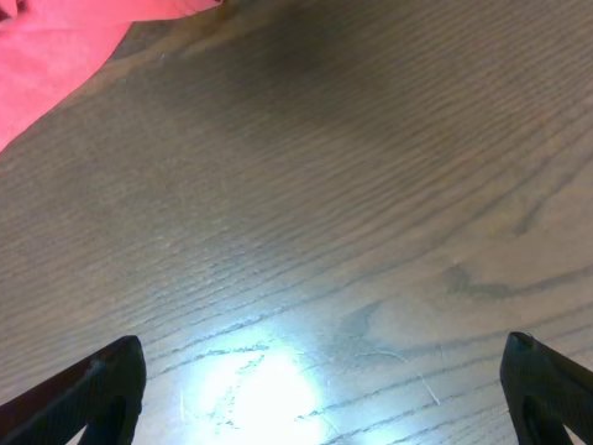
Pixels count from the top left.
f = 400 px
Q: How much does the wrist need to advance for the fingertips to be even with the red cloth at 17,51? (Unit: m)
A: 0.174 metres from the fingertips.
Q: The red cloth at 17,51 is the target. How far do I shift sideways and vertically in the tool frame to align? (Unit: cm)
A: It's 17.4 centimetres to the left and 6.5 centimetres up.
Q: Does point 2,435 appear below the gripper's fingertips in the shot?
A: Yes.
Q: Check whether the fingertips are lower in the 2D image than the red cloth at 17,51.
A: Yes.
